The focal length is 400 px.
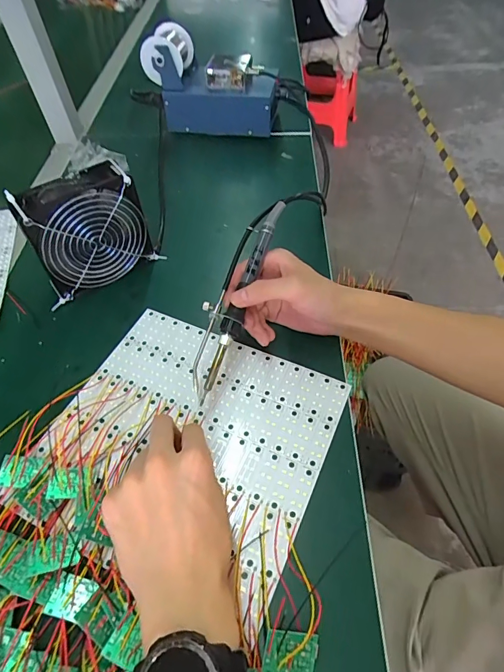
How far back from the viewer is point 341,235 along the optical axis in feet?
5.30

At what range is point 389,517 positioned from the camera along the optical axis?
1.00 meters

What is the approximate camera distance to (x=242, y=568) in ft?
0.99

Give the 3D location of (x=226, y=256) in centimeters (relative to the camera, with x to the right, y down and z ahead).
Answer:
(-3.4, -10.3, 52.2)

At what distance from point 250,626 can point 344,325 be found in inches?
10.28

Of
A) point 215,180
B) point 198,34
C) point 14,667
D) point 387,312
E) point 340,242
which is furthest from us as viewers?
point 340,242

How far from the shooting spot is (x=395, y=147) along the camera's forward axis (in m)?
2.12

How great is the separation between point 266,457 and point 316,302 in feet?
0.48

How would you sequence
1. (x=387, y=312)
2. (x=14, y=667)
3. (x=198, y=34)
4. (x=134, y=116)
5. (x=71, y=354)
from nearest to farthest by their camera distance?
1. (x=14, y=667)
2. (x=387, y=312)
3. (x=71, y=354)
4. (x=134, y=116)
5. (x=198, y=34)

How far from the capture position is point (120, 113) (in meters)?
0.70

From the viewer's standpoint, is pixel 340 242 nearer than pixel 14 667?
No

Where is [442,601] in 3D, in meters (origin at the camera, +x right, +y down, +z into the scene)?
(0.182, 0.252, 0.384)

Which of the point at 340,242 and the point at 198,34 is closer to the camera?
the point at 198,34

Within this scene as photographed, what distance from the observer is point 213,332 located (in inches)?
17.01

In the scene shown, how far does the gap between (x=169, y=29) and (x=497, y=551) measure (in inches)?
34.10

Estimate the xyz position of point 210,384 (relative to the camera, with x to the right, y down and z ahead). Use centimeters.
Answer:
(-3.8, 4.4, 36.9)

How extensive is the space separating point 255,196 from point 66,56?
1303mm

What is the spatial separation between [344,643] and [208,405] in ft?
0.68

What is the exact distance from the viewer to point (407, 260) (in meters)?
1.61

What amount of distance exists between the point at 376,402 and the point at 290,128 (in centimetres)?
49.0

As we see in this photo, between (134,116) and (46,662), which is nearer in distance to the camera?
(46,662)

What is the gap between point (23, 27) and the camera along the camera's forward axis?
1.849ft

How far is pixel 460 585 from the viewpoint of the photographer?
1.273 ft
